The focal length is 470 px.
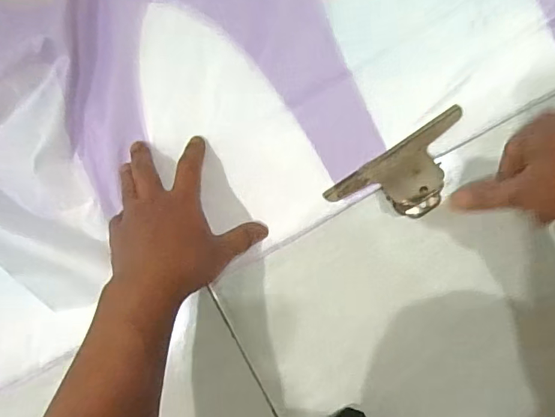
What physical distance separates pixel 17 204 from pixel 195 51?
21.5cm

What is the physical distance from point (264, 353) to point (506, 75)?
1.086 feet

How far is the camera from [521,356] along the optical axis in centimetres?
41.7

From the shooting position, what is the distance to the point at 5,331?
0.449m

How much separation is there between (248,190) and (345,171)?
0.091 metres

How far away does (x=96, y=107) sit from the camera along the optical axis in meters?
0.454

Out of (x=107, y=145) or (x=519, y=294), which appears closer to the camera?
(x=519, y=294)

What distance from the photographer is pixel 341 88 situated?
1.423ft

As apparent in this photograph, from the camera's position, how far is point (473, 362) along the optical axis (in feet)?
1.385

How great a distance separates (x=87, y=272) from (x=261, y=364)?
18.7 cm

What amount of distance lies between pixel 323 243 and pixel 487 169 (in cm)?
16.0

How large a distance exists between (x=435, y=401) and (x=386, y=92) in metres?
0.290

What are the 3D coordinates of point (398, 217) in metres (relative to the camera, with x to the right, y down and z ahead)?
(0.112, 0.010, 0.428)

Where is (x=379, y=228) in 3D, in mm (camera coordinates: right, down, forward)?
(95, 20, 429)

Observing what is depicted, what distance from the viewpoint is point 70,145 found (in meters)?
0.451

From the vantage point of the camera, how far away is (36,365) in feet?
1.438

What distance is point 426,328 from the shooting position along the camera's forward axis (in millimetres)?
425

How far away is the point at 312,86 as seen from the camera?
1.435 feet

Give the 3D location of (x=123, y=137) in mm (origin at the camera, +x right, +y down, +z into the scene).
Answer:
(-146, -65, 462)
